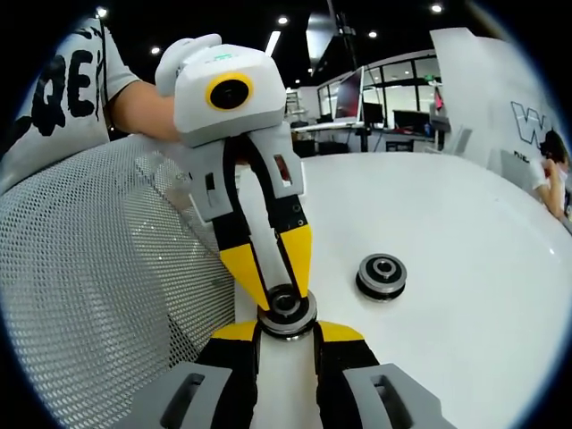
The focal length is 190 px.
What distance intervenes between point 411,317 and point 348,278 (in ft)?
0.223

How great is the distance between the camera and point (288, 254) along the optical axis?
0.396ft

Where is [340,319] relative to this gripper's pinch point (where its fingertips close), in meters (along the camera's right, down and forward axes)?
(0.034, 0.008, -0.001)

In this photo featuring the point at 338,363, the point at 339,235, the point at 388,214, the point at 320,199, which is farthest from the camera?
the point at 320,199

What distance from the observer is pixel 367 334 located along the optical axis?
0.358ft

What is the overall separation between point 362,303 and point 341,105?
89.4 cm

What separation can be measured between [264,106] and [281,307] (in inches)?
5.01

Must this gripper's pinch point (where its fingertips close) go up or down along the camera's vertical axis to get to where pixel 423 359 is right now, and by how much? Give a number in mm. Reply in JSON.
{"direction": "down", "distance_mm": 30}

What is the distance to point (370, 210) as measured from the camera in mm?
254

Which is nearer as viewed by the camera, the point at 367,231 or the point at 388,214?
the point at 367,231

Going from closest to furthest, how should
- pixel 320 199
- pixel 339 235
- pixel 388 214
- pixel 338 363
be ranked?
1. pixel 338 363
2. pixel 339 235
3. pixel 388 214
4. pixel 320 199

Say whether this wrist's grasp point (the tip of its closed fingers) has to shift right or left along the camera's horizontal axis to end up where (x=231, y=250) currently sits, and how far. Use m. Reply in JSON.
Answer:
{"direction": "left", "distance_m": 0.040}

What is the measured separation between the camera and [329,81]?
3.408m

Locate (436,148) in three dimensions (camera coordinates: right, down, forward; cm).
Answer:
(160.4, -83.9, 144.9)

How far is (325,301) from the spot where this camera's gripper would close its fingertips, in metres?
0.029

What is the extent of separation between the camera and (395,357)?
88 millimetres

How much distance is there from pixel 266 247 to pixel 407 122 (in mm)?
2955

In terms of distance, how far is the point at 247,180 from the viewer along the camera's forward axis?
0.455m

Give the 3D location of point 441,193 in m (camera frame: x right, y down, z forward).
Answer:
(0.312, -0.066, 0.286)

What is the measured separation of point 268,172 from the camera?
12.3cm

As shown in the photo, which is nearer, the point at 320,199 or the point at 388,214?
the point at 388,214

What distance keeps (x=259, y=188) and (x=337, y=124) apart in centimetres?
43.1

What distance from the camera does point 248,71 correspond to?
0.244 ft

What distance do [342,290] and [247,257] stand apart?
0.281 feet

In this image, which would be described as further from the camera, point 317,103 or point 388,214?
point 317,103

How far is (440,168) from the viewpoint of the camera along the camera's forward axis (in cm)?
44.0

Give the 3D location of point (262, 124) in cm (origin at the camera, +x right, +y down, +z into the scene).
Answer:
(-1.7, -6.5, 10.8)
